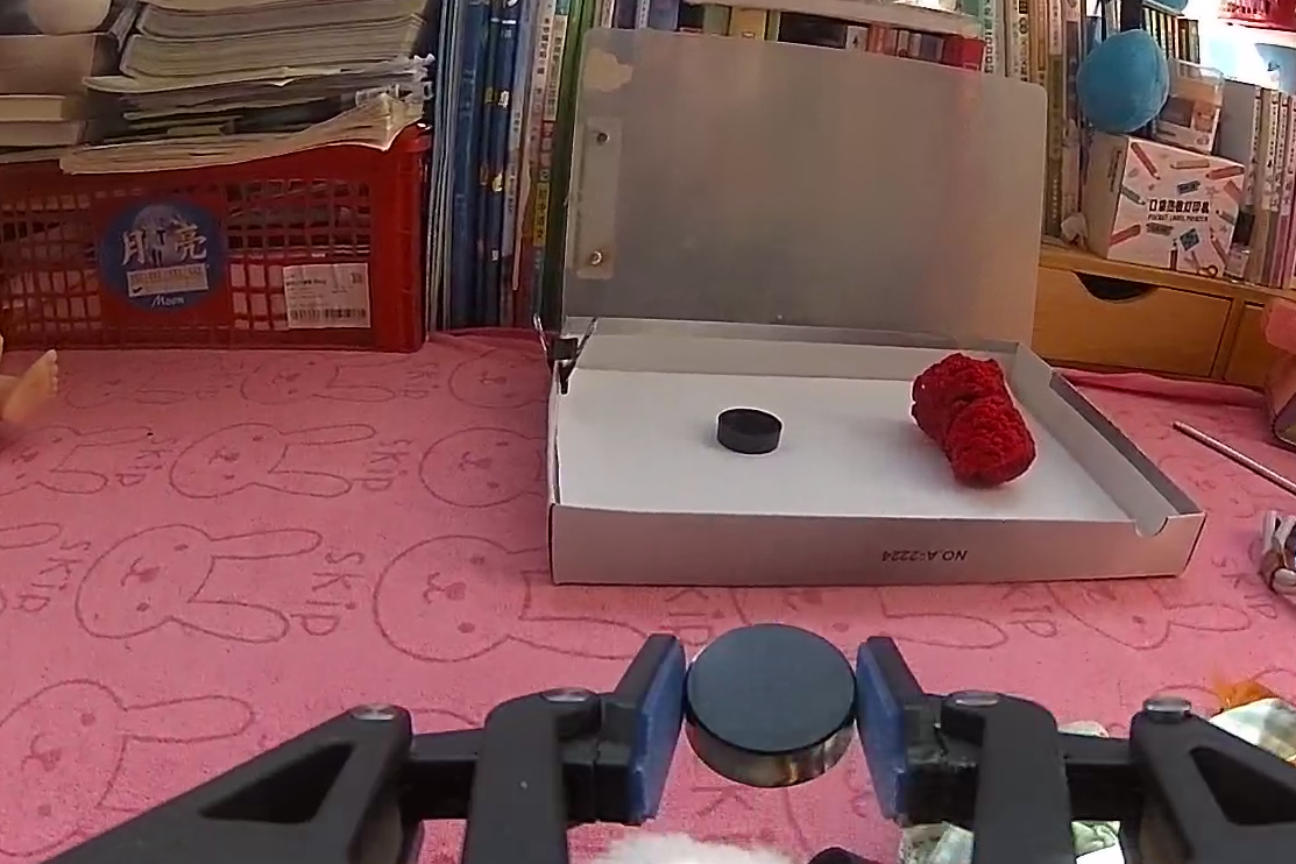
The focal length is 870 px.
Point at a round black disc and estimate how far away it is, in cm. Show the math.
Position in the image: (771, 708)
Opposite edges: (685, 706), (855, 706)
Size in the image = 855 - 685 = 170 px
True size ≈ 2.6 cm
Distance from the camera = focal length * true size / size in the image = 870 * 2.6 / 170 = 13.3 cm
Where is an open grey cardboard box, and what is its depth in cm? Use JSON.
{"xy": [868, 551], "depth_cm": 34.6}
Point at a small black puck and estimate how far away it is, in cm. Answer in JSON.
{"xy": [751, 429], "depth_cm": 45.0}
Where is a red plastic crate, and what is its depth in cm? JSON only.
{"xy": [204, 248], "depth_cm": 47.0}
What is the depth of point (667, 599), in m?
0.331
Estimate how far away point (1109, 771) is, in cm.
9.3
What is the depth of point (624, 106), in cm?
50.2
